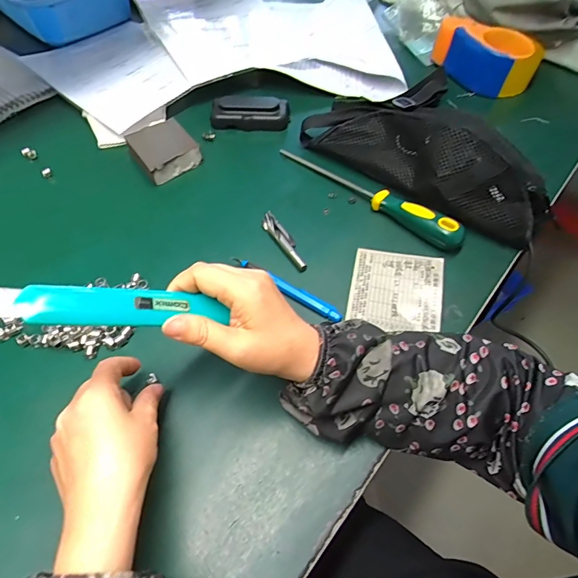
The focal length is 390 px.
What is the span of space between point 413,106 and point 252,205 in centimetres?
25.8

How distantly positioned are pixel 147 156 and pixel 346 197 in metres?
0.244

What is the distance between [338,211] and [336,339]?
21.6cm

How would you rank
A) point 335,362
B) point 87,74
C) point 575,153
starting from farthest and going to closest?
point 87,74 → point 575,153 → point 335,362

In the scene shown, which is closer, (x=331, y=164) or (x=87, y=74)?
(x=331, y=164)

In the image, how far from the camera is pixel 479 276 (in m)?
0.451

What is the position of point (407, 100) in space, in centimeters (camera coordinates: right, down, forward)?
(15.9, -25.3, 52.8)

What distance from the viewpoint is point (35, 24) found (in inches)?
25.66

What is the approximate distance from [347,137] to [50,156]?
1.282 ft

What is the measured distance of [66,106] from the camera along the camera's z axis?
0.578 meters

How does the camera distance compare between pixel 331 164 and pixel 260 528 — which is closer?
pixel 260 528

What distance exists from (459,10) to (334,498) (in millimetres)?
796

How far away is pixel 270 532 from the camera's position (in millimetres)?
286

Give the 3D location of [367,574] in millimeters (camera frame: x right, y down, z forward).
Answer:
(77, 281, 388)

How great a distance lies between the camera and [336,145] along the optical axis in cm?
49.6

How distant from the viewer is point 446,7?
2.247 feet

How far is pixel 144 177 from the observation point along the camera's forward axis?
502 millimetres

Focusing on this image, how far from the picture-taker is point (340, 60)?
65.5cm

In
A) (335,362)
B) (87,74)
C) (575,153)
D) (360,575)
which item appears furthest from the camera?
(87,74)

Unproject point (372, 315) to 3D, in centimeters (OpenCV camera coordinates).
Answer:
(8.2, 2.6, 38.4)

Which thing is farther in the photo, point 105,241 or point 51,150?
point 51,150

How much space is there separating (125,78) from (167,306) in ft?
1.646

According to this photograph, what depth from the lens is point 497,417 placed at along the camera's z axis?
0.289m
